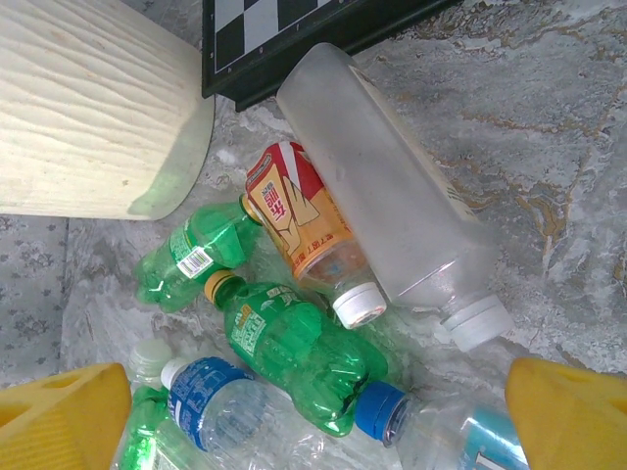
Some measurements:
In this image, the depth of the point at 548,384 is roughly 8 cm.
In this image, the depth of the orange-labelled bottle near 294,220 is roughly 24 cm.
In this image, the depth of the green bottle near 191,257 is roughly 32 cm.
